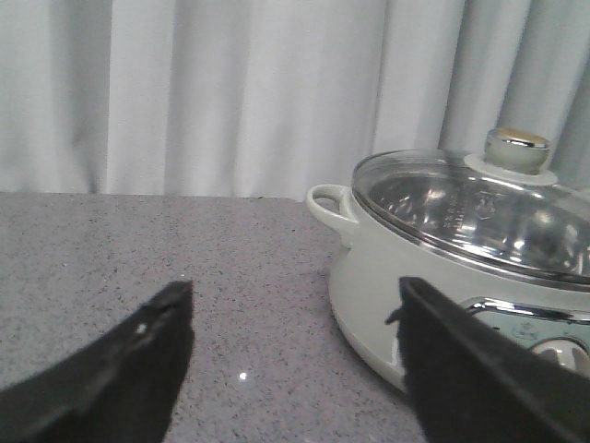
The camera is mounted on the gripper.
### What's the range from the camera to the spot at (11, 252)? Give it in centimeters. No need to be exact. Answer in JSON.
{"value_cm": 48}

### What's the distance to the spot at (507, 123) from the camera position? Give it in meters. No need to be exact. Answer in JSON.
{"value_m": 0.73}

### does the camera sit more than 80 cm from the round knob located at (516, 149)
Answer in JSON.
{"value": false}

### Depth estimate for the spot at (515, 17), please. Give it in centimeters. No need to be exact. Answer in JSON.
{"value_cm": 63}

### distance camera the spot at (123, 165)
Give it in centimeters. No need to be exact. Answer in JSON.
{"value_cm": 63}

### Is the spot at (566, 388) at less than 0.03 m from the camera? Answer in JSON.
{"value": false}

